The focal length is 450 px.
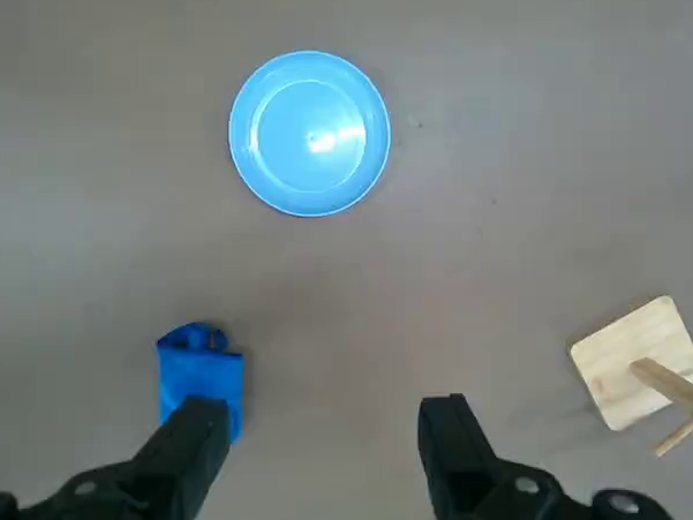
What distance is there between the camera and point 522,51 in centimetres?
55.7

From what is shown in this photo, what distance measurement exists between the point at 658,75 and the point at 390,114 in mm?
350

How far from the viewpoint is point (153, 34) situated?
1.800 feet

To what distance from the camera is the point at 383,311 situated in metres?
0.62

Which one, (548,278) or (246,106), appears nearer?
(246,106)

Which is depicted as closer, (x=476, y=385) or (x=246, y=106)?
(x=246, y=106)

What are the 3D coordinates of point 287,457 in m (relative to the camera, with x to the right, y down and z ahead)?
(-0.087, 0.293, 0.658)

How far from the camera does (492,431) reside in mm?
655

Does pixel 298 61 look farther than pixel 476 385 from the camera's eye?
No

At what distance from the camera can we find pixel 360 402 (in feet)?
2.11

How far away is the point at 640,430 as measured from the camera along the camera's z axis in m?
0.66

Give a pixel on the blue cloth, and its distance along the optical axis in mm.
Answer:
(197,376), 587 mm

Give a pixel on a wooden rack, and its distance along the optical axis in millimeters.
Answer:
[642, 381], 611 millimeters

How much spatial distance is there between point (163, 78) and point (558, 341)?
0.64 metres

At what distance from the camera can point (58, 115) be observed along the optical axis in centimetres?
56.4

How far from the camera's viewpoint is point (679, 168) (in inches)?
23.09

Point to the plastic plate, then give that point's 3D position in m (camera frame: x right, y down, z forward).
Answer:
[308,133], at (-0.048, -0.160, 0.567)

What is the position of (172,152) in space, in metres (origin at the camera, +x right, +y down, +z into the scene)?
(-0.223, -0.137, 0.575)

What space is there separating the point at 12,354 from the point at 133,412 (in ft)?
0.60

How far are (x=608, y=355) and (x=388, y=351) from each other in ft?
1.04
